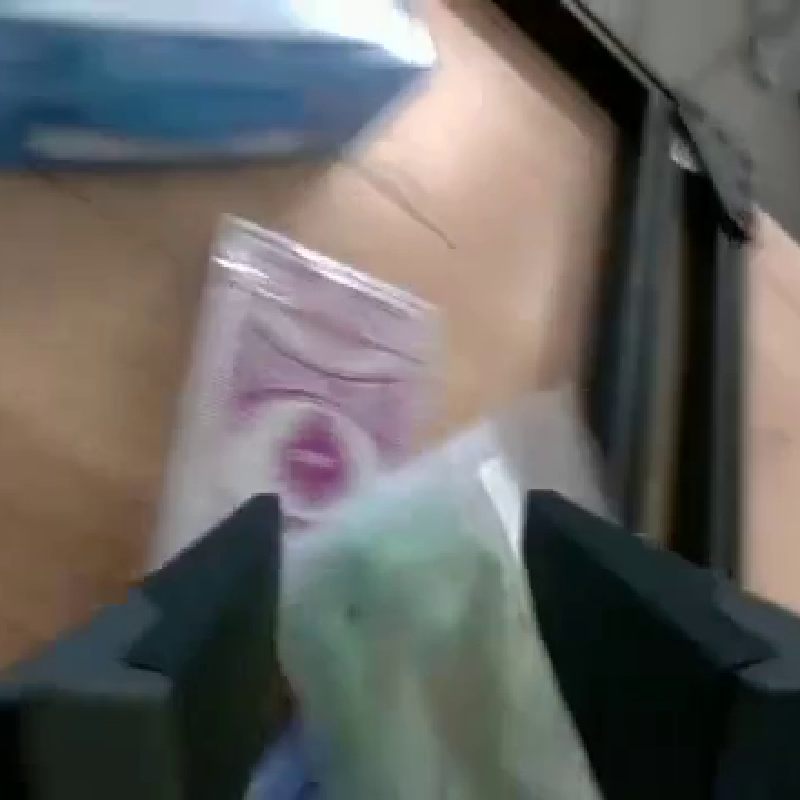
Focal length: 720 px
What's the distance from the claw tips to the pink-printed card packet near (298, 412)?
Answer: 9.9 cm
